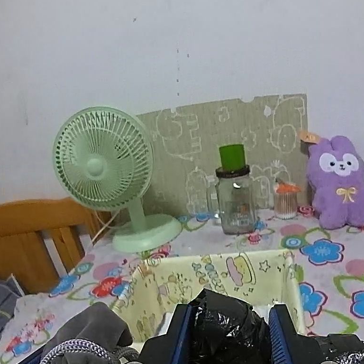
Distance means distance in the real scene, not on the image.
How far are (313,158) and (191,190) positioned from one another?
1.048 feet

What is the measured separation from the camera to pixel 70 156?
0.55m

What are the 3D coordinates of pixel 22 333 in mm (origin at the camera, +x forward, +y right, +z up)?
(413, -297, -245)

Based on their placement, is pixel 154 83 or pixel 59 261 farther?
pixel 59 261

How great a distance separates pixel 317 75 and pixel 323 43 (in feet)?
0.27

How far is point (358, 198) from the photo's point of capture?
0.53 meters

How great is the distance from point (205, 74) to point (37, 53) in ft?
1.70

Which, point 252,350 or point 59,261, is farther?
point 59,261

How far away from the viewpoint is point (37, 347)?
380mm

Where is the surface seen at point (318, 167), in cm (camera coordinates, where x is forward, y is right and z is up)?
(58.9, 29.3, 4.1)

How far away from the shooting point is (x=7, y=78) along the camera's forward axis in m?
0.79

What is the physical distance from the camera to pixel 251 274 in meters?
0.34

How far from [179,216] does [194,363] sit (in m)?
0.69

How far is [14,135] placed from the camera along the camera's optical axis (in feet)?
2.76

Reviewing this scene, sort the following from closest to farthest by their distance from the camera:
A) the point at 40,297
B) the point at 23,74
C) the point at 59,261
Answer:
the point at 40,297, the point at 23,74, the point at 59,261

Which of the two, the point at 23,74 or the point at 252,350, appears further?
the point at 23,74

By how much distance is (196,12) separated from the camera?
0.63 m

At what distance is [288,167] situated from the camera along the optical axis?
688 millimetres

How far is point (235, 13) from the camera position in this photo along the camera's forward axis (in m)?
0.61

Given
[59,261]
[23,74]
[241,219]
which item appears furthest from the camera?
[59,261]

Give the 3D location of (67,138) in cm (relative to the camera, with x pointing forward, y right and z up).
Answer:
(54.5, -22.7, 9.3)

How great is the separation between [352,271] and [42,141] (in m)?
0.87

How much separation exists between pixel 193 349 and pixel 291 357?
0.04 meters
